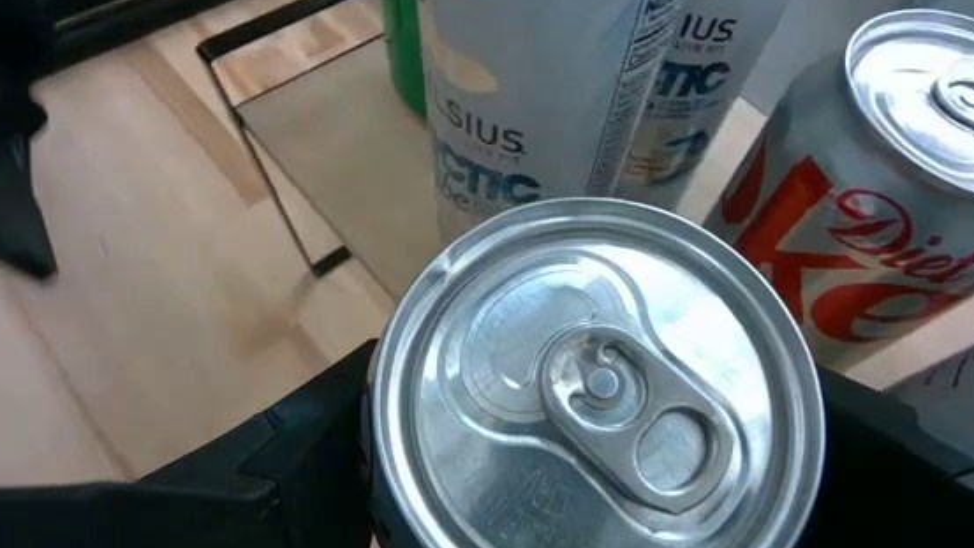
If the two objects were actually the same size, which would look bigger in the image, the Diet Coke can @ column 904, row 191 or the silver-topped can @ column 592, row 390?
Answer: The silver-topped can
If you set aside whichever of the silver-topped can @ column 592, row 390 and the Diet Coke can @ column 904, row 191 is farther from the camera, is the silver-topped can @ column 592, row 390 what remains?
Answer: Yes
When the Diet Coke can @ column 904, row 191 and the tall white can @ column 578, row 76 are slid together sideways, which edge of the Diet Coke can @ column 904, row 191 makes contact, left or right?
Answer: Left
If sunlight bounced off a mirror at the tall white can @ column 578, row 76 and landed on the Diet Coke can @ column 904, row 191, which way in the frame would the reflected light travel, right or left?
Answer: Right
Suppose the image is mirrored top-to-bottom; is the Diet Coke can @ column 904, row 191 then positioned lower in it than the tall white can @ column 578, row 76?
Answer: No
